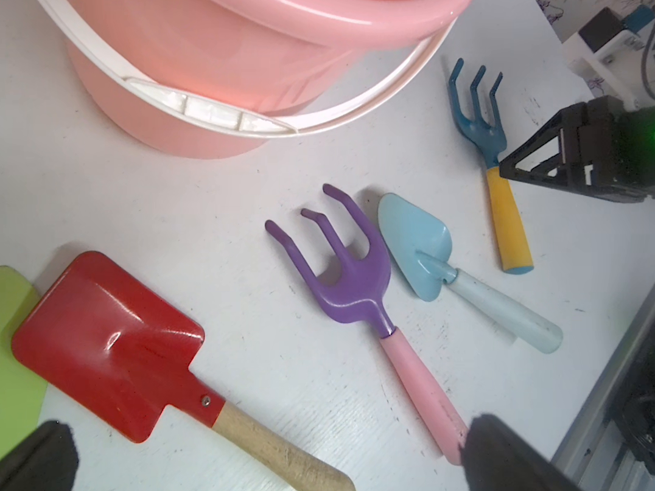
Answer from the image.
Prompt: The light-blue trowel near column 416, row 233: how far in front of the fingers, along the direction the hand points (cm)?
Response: About 24.5 cm.

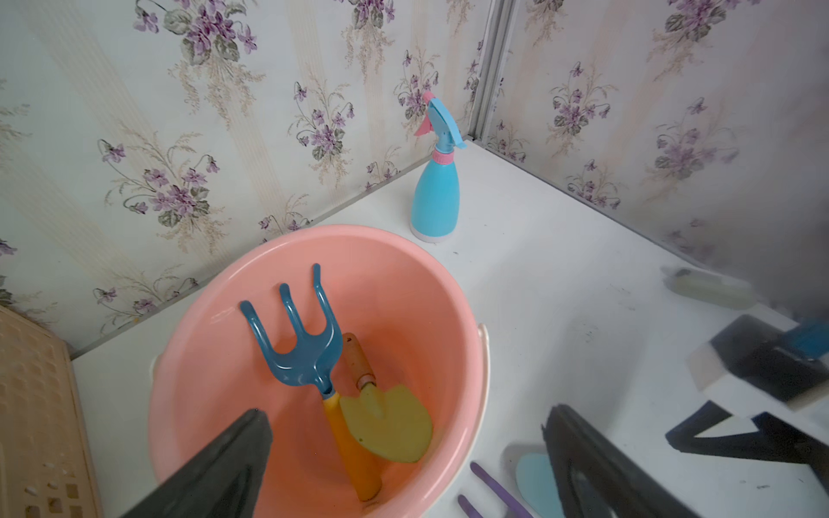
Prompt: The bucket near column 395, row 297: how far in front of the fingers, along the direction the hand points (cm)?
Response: About 18.4 cm.

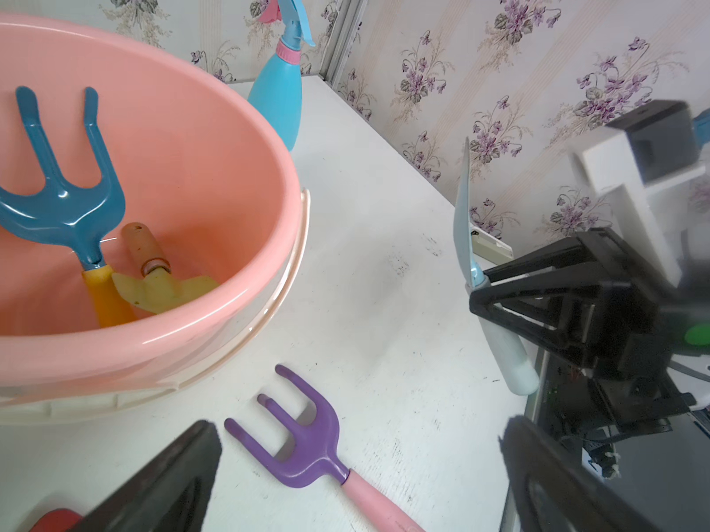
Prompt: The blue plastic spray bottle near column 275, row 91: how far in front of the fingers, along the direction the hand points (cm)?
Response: About 40.3 cm.

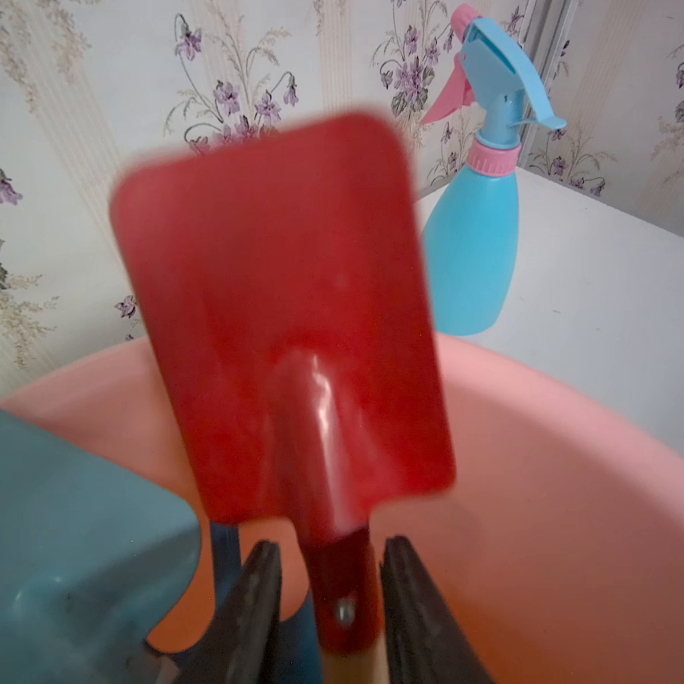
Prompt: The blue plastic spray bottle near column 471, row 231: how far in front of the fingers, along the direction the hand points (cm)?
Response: About 21.1 cm.

